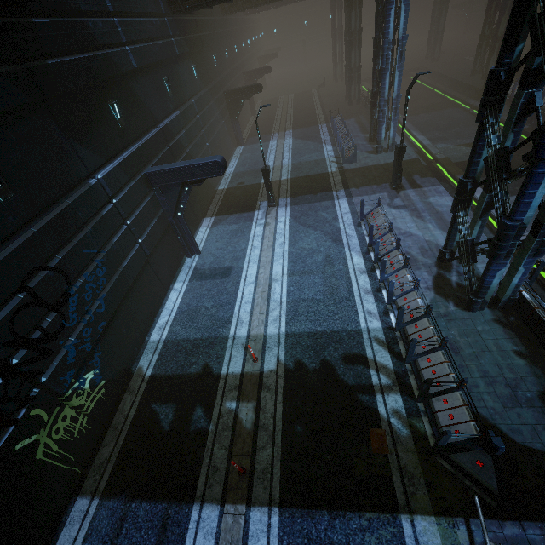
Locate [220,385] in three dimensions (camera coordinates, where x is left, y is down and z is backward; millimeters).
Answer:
(1762, 3859, -9320)

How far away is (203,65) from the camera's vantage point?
21422mm

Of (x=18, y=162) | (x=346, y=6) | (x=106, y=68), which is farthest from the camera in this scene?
(x=346, y=6)

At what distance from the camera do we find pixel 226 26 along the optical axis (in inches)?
1118

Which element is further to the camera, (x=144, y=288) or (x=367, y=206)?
(x=367, y=206)

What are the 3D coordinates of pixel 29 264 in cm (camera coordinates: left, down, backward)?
(619, -21, -694)

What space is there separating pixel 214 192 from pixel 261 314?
43.9ft

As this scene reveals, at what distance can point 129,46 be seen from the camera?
1202 centimetres

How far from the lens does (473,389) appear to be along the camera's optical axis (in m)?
7.76

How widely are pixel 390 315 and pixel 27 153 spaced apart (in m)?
12.3

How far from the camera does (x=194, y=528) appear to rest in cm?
670

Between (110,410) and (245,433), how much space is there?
4891 mm

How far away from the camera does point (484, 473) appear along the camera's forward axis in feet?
20.1

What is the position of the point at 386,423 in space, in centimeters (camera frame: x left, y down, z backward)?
(-315, 419, -756)

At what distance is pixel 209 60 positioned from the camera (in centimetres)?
2297

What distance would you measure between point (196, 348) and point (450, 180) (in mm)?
18336

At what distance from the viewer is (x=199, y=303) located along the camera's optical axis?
40.8 feet

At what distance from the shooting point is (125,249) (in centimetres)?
1045

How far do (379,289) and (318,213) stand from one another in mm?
6779

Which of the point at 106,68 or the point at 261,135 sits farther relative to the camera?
the point at 261,135

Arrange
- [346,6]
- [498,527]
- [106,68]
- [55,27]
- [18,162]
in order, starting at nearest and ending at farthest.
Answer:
[498,527], [18,162], [55,27], [106,68], [346,6]

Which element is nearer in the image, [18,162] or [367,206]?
[18,162]

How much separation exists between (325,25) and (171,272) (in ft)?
237
